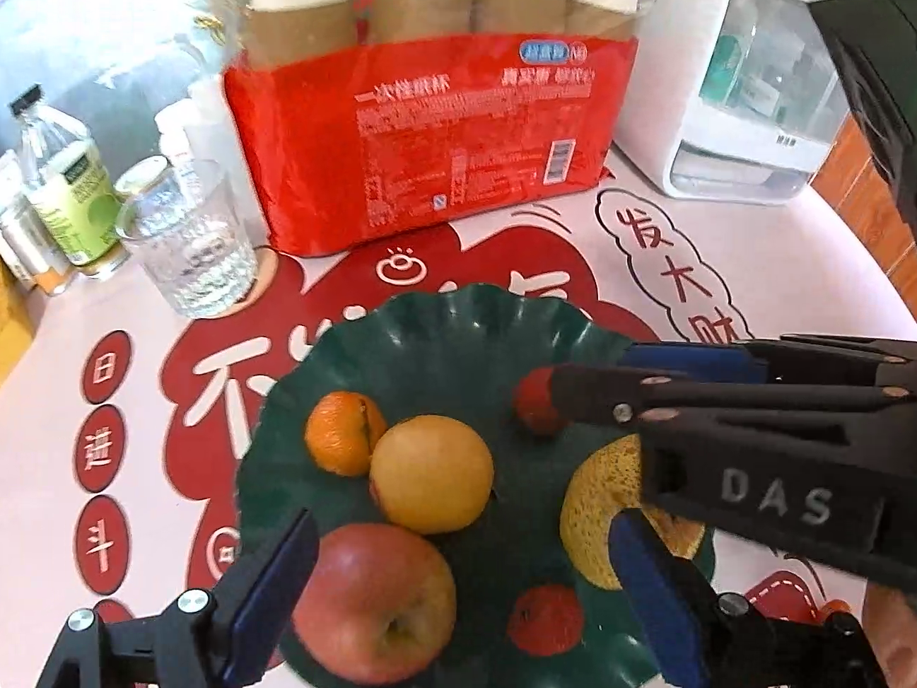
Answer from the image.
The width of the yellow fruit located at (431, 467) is 5.2 centimetres.
